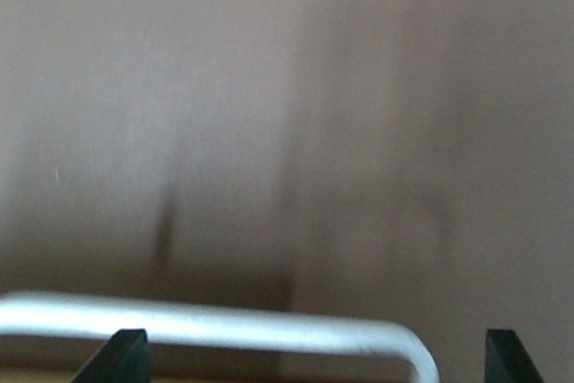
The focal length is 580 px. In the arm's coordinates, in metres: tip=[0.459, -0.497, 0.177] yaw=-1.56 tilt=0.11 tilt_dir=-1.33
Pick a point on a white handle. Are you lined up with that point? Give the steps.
White handle: at (21, 314)
Where the gripper would land: (304, 212)
Gap right in the picture ≈ -0.128 m
Gap up in the picture ≈ -0.024 m
Picture right, in the arm's axes = (cos(yaw), sin(yaw)) = (cos(-1.56), sin(-1.56)) = (0.011, -1.000)
Picture up, in the arm's axes = (-sin(yaw), cos(yaw)) = (1.000, 0.011)
Move = gap right · picture right + gap up · picture up = -0.128 · (0.011, -1.000) + (-0.024) · (1.000, 0.011) = (-0.025, 0.128) m
Goal = tip + move = (0.459, -0.497) + (-0.025, 0.128) = (0.434, -0.369) m
Distance to move = √((-0.025)² + 0.128²) = 0.130 m
Lined up (within 0.02 m)? 0.130 ≥ 0.02, so no
